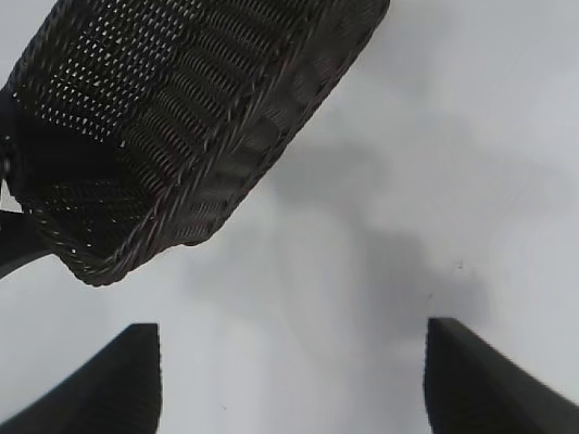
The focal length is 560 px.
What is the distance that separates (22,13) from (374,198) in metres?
0.470

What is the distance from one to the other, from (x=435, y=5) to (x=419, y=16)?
0.038 feet

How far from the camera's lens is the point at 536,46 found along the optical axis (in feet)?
1.133

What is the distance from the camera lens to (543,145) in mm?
326

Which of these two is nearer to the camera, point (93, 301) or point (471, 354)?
point (471, 354)

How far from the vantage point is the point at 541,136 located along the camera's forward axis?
329 millimetres

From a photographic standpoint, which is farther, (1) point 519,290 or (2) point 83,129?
(2) point 83,129

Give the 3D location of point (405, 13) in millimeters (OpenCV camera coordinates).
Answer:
(80, -141, 391)

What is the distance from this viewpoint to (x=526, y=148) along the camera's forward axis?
330 millimetres

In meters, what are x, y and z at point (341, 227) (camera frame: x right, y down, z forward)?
(0.034, 0.007, 0.366)

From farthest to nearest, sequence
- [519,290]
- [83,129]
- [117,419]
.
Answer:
[83,129] → [519,290] → [117,419]

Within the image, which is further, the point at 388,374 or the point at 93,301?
the point at 93,301

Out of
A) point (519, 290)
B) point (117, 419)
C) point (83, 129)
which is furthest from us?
point (83, 129)

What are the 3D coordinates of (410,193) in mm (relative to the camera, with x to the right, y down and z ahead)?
(76, -15, 353)

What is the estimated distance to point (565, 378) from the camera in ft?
0.948

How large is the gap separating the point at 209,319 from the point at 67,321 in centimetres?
14.3

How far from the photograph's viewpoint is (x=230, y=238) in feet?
1.321

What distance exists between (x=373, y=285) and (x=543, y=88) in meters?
0.155

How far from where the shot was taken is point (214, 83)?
0.429m

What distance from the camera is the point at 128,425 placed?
0.328 ft

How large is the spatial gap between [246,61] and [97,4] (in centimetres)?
10.8

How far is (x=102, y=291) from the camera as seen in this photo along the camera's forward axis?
17.63 inches

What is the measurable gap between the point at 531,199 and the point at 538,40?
0.334 ft
